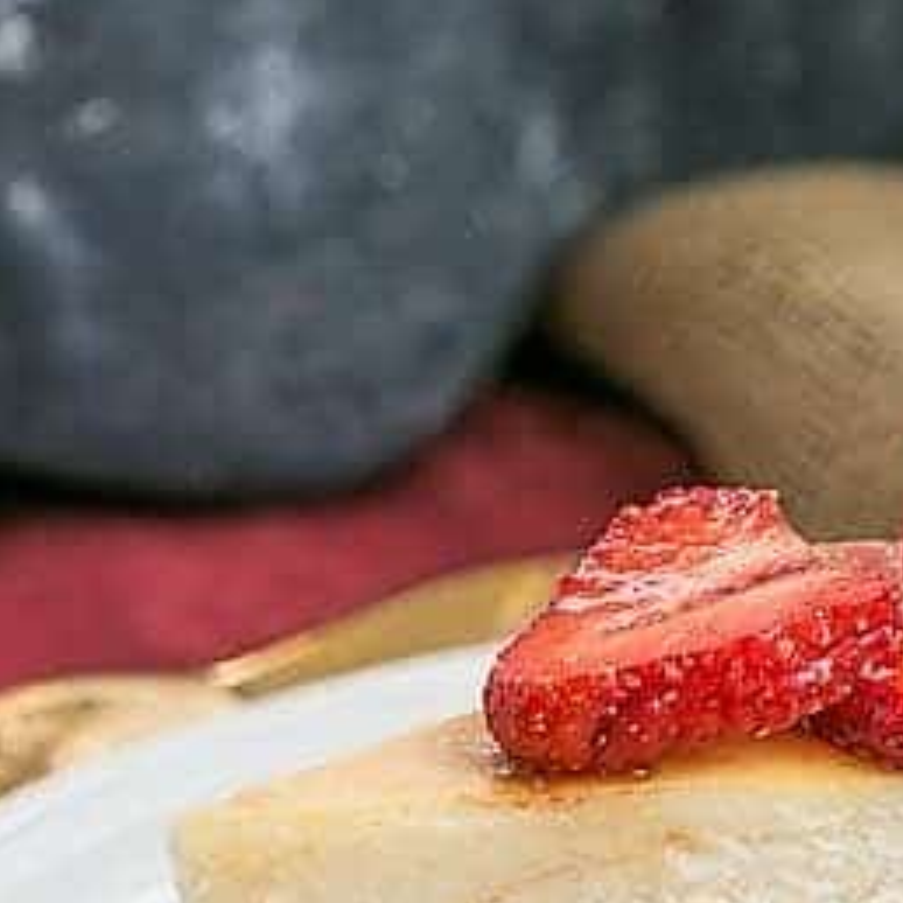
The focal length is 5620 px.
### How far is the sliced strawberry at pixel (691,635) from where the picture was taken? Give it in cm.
46.1 cm

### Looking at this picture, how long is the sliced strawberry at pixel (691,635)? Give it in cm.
3.5 cm

